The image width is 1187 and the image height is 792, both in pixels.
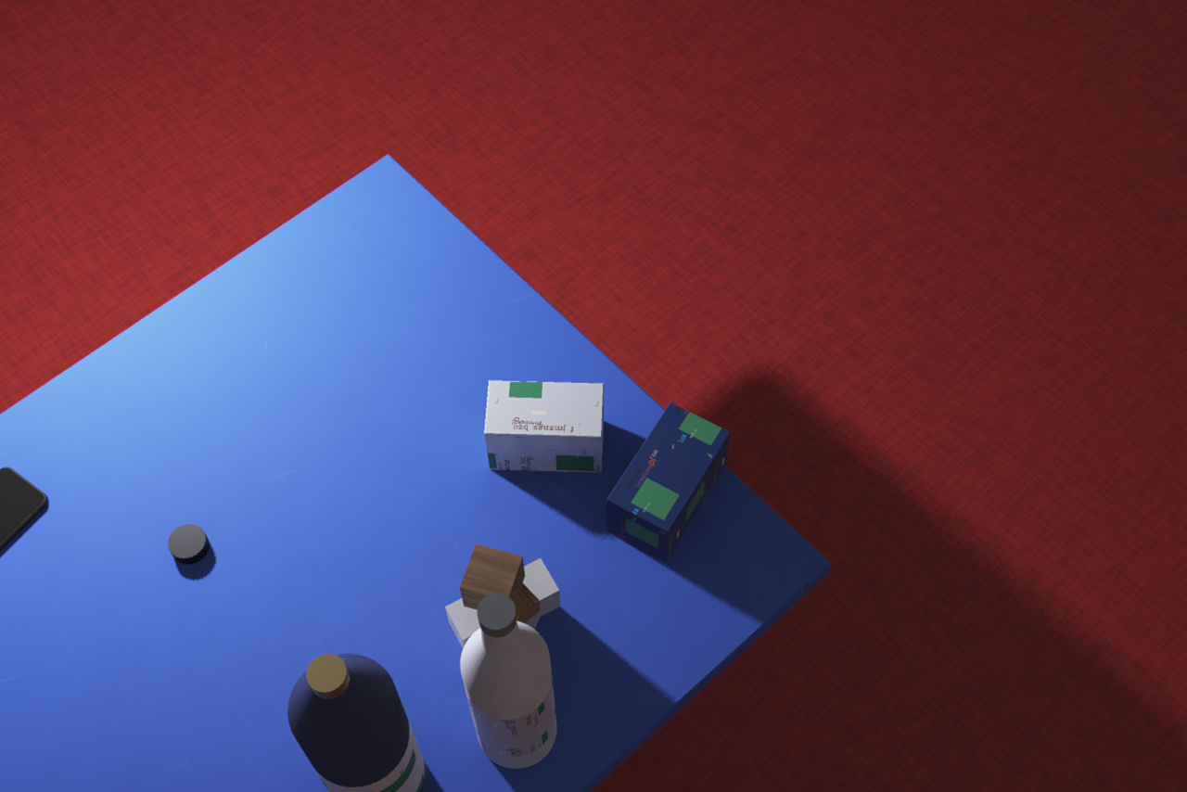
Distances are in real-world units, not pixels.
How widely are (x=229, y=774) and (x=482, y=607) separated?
40.0cm

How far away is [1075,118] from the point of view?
2548 millimetres

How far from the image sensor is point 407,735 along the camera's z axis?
1200mm

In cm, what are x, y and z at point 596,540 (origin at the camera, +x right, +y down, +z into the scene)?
(0.3, 14.8, 146.9)

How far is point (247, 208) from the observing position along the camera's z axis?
8.074 feet

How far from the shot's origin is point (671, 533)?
4.632ft

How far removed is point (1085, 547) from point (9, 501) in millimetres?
1488

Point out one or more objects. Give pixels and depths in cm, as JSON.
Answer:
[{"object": "block", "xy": [491, 575], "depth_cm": 127.7}, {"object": "bottle", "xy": [355, 727], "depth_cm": 110.8}]

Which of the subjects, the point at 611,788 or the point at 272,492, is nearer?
the point at 272,492

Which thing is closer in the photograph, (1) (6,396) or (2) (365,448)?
(2) (365,448)

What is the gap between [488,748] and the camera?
1325 millimetres

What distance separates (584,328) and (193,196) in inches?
28.76

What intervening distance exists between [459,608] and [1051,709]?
3.426ft

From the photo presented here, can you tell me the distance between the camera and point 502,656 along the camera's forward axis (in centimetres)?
115.1

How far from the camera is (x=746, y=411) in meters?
2.25

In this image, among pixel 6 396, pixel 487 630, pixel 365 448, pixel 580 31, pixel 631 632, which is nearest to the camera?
pixel 487 630

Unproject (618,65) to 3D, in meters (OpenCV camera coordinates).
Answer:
(0.045, -0.604, 2.620)

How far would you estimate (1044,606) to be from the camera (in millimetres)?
2083
